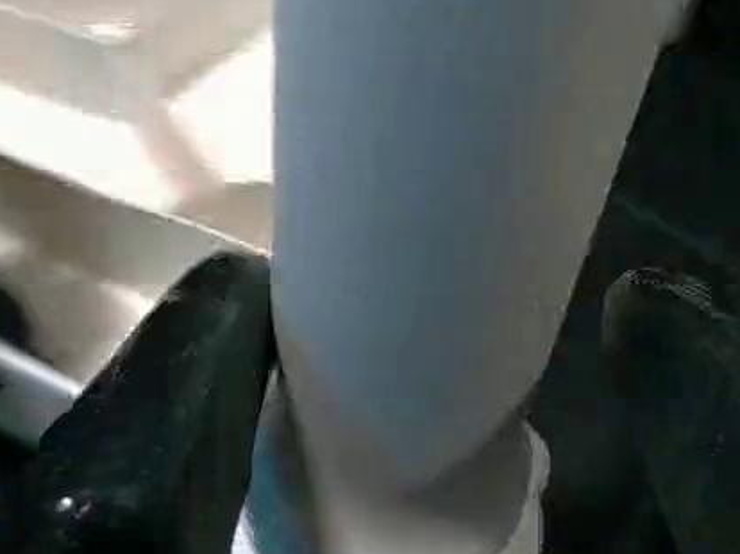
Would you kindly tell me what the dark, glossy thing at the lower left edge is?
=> Most likely a gripper finger
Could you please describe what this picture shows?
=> A blurry close-up shows a large, smooth, pale grey object that tapers towards the bottom, with dark gripper parts on either side and a brightly lit beige area at the upper left.
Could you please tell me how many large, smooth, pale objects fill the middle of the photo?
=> There is one.
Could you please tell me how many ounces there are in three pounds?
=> 48 ounces
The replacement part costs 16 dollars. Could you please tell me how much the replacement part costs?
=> 16 dollars
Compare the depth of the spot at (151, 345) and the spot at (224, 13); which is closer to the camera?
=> the spot at (151, 345)
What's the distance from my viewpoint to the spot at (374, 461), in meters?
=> 0.087m
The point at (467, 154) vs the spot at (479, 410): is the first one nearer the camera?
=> yes
